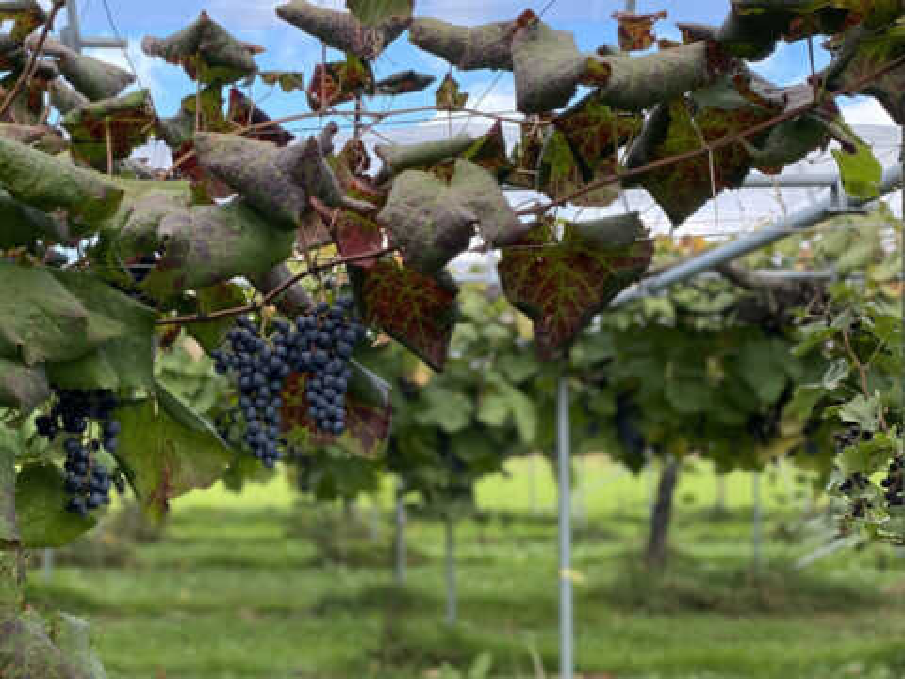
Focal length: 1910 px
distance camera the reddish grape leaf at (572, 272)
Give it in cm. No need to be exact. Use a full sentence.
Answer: By my estimate, the reddish grape leaf at (572, 272) is 170 cm from the camera.
